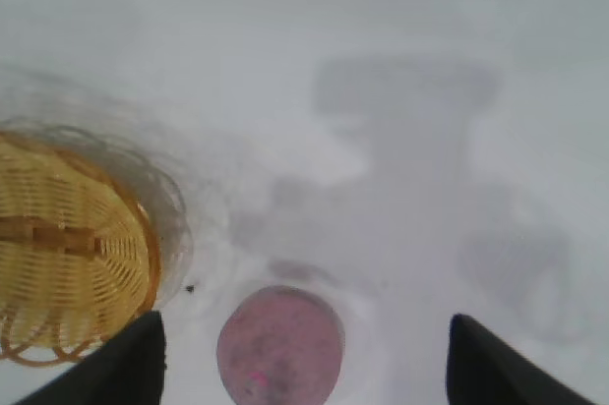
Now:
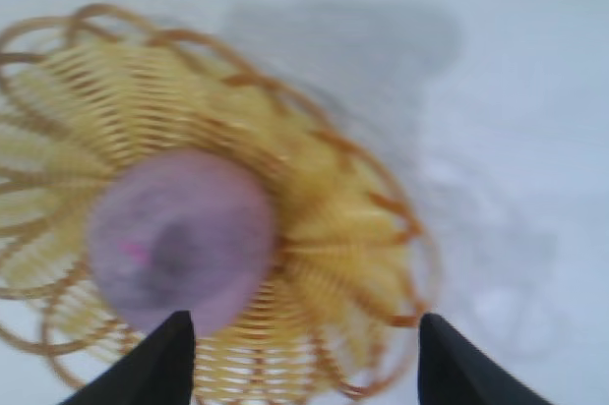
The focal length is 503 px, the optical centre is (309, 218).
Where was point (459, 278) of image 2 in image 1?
[234, 227]
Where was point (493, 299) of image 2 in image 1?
[262, 234]
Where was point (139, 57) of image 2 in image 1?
out of view
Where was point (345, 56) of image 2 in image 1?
[106, 107]
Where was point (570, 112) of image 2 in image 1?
[253, 91]
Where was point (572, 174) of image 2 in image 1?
[272, 130]
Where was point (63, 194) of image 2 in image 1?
out of view
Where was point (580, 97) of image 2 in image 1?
[255, 79]
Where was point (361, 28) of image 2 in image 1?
[108, 87]
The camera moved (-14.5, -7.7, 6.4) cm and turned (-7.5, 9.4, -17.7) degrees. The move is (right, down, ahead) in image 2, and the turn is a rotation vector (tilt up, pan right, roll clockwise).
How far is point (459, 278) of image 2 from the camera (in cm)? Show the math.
In image 1: (234, 227)
Lens distortion: small
With the camera's turn undone = (234, 227) rotated by (7.5, -9.4, 17.7) degrees = (158, 123)
Disparity in x = 158 - 459 = -301 px
Pixels from centre = 158 - 309 = -151 px
Depth = (focal length * move right - pixels from centre * move ahead) / disparity = (503 * (-14.5) - (-151) * 6.4) / (-301) = (-7293.5 - (-966.4)) / (-301) = -6327.1 / (-301) = 21.0 cm
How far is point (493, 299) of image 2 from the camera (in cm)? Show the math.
In image 1: (262, 234)
Lens distortion: small
With the camera's turn undone = (262, 234) rotated by (7.5, -9.4, 17.7) degrees = (185, 140)
Disparity in x = 185 - 493 = -308 px
Pixels from centre = 185 - 309 = -124 px
Depth = (focal length * move right - pixels from centre * move ahead) / disparity = (503 * (-14.5) - (-124) * 6.4) / (-308) = (-7293.5 - (-793.6)) / (-308) = -6499.9 / (-308) = 21.1 cm
